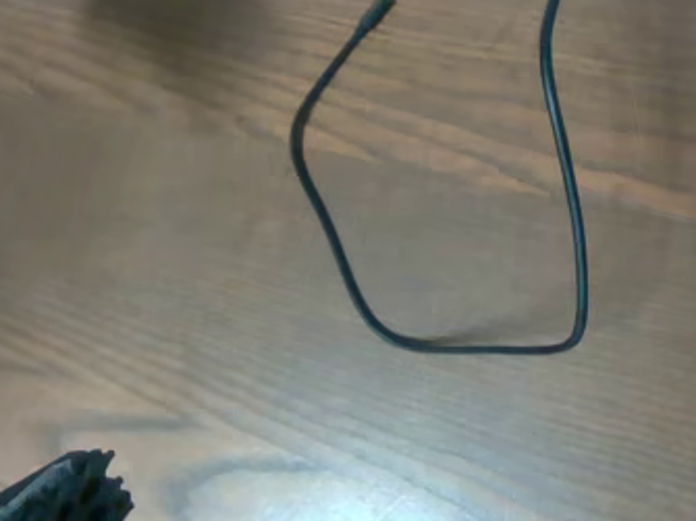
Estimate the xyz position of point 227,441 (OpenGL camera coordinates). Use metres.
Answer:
(-0.068, -0.105, -0.405)

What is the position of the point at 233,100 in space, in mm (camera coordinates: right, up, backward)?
(-74, 106, -456)

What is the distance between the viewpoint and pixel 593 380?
344 millimetres

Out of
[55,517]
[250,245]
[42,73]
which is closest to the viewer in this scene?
[55,517]

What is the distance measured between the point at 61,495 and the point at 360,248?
323 mm

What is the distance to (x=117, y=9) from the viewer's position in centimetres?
50.5

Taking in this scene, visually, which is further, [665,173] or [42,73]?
[42,73]

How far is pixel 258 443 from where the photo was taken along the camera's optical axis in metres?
0.40

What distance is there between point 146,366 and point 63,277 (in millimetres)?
90

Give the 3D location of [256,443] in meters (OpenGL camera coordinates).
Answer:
(-0.051, -0.105, -0.399)

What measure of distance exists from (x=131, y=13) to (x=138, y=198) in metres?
0.14

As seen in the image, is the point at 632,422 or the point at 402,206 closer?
the point at 632,422

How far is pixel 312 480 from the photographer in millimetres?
383

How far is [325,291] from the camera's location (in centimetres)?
40.5

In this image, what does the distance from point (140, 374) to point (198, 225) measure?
0.325ft

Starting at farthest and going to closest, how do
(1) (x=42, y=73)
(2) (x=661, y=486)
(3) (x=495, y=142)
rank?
1. (1) (x=42, y=73)
2. (3) (x=495, y=142)
3. (2) (x=661, y=486)

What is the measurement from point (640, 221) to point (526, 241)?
6.3 cm

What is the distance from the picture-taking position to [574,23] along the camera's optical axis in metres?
0.39

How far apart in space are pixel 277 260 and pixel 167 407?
0.11 meters

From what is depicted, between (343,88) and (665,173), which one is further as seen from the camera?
(343,88)

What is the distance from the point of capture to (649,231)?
0.35 m

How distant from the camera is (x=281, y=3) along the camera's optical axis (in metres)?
0.46

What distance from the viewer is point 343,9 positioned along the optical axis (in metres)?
0.44
